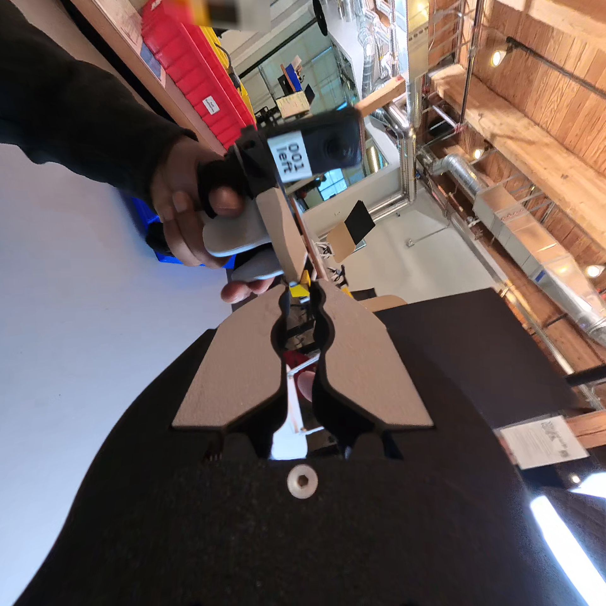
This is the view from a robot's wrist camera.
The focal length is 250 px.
[INFO] the brick wall at (541, 108) to the spot at pixel (166, 26) depth separation: 2.2 metres.
[INFO] nearer of the spot at pixel (575, 78) and the spot at pixel (309, 0): The spot at pixel (575, 78).
[INFO] depth to the spot at pixel (163, 76): 0.6 metres.
[INFO] the spot at pixel (604, 225) range from camera: 2.3 metres.
[INFO] sensor-to-spot at pixel (455, 254) distance: 4.7 metres.
[INFO] sensor-to-spot at pixel (587, 123) distance: 2.4 metres.
